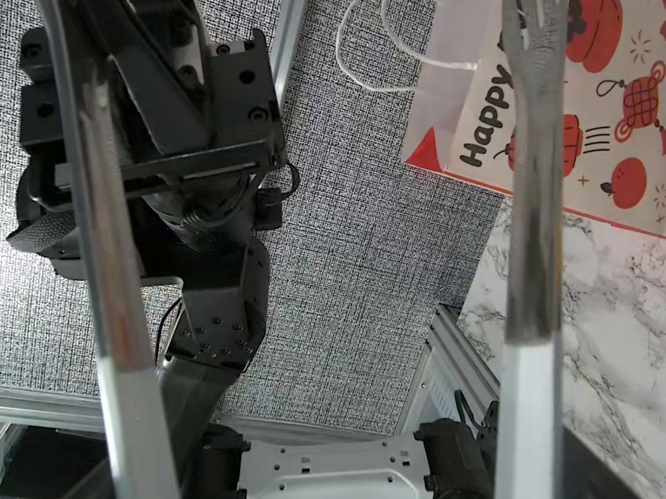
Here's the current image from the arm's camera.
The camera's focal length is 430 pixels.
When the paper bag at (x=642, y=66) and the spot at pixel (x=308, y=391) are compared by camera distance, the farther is the spot at pixel (x=308, y=391).
